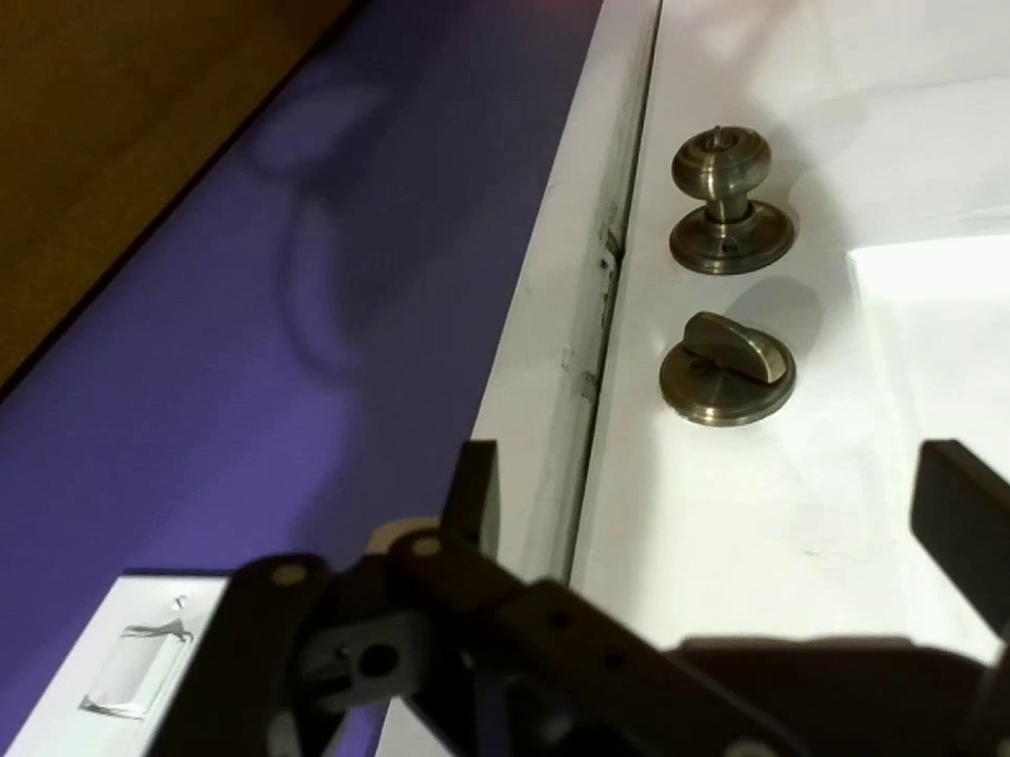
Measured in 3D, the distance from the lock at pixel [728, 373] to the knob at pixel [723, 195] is 0.105 m.
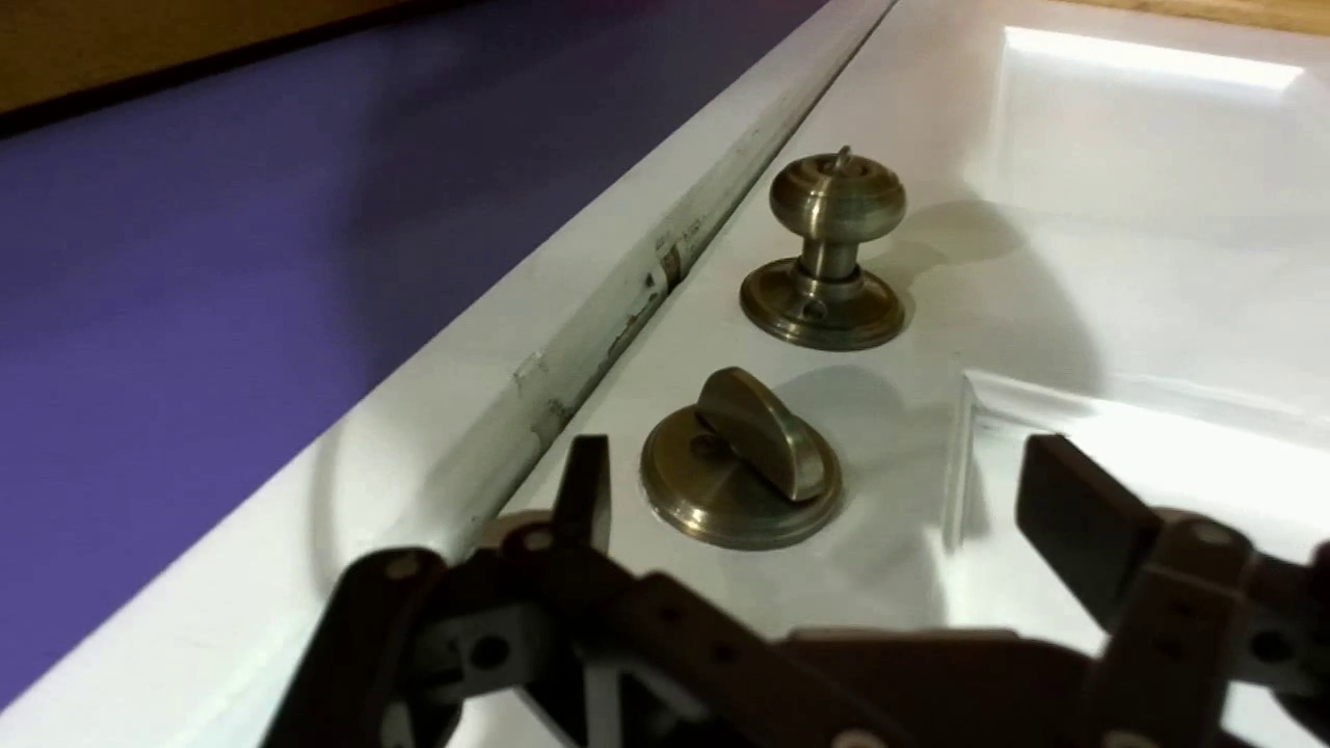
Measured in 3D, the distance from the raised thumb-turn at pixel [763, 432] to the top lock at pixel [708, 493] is 0.024 m.
